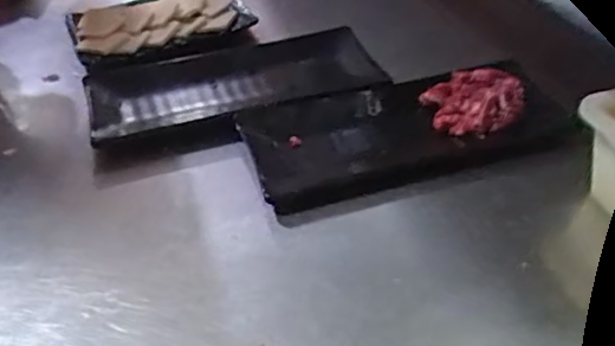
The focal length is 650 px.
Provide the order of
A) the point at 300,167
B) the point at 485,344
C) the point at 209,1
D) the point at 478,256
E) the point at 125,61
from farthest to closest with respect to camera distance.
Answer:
the point at 209,1
the point at 125,61
the point at 300,167
the point at 478,256
the point at 485,344

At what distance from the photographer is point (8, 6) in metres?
0.864

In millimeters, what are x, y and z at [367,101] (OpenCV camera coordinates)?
(58, -70, 639)

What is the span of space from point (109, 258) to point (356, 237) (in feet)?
0.634

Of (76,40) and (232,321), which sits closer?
(232,321)

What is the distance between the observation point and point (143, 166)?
59.4 cm

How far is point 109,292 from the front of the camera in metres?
0.480

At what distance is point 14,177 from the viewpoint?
590mm

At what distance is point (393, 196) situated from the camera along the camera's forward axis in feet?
1.817

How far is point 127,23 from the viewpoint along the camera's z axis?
753 millimetres

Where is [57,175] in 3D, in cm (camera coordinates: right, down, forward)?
(-22.7, 0.3, 59.5)

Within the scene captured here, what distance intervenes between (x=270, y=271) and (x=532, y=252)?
7.92 inches

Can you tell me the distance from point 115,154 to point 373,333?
298 millimetres

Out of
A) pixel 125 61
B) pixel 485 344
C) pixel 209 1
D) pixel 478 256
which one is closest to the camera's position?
pixel 485 344

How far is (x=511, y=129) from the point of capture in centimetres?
59.4

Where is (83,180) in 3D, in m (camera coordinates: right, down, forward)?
(-0.201, 0.007, 0.586)

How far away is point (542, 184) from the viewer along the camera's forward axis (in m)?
0.565

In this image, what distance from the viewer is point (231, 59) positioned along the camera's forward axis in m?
0.713

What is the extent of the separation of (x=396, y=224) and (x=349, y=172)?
65 mm

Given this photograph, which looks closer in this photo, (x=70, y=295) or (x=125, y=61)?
(x=70, y=295)

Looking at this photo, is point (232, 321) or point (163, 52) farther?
point (163, 52)

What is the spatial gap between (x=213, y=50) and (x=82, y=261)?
311 mm
